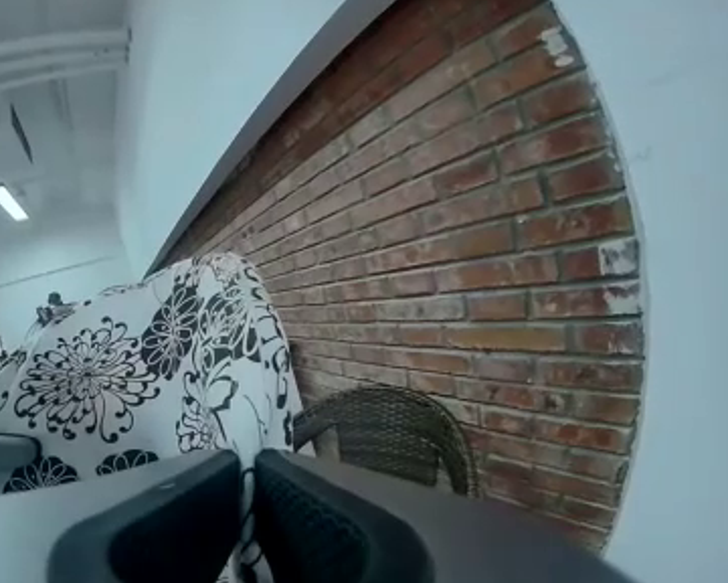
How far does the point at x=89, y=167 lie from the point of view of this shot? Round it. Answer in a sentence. The point at x=89, y=167 has a depth from the camera of 258 centimetres.
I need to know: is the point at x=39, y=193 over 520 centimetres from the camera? nope
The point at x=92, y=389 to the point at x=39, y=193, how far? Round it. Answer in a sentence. The distance separating the point at x=92, y=389 and the point at x=39, y=193 is roughly 465 centimetres.
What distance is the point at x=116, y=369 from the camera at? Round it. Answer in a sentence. The point at x=116, y=369 lies at roughly 19 centimetres from the camera.
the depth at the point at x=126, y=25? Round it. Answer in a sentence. The estimated depth of the point at x=126, y=25 from the camera is 114 centimetres.
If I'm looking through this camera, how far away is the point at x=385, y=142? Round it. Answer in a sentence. From the viewpoint of this photo, the point at x=385, y=142 is 65 centimetres away.
